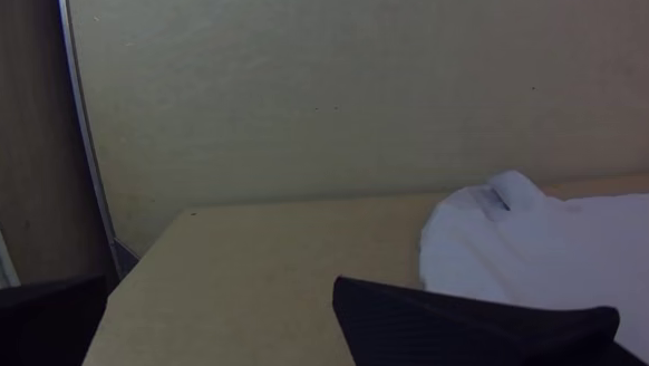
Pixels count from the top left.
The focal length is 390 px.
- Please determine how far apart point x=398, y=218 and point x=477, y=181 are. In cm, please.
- The distance is about 19.1 cm.
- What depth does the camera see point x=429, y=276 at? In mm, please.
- I'd estimate 336 mm.
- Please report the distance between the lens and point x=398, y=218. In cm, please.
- Its depth is about 49.1 cm.
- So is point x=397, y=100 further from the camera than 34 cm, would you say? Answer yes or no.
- Yes.
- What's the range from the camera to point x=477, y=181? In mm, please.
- Roughly 592 mm from the viewpoint.
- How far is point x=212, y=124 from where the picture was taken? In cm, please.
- Maybe 56.1 cm.
